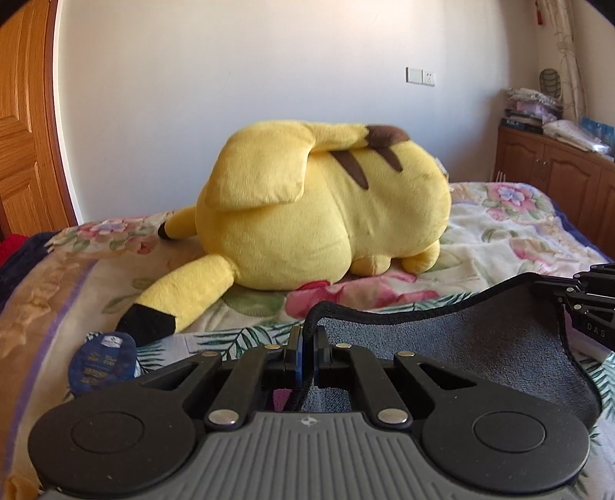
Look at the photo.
What distance is point (431, 139) from the camera at?
A: 132.8 cm
B: 87.1 cm
Answer: A
What distance is the blue packet at (102, 362) from the camera at?
A: 31.6 cm
B: 16.8 cm
C: 9.0 cm
Answer: B
What distance is point (65, 251) from the camera at?
A: 88.2 cm
B: 42.1 cm
Answer: B
What distance is the big yellow plush toy at (327, 207) from the camera at?
A: 35.7 cm
B: 18.4 cm
Answer: A
What distance is the floral bedspread at (499, 239) from the camera at?
A: 35.1 cm
B: 51.4 cm
Answer: B
What distance is the dark grey towel at (480, 346) from the camera at?
A: 34.2 cm
B: 10.1 cm
C: 18.6 cm
Answer: C
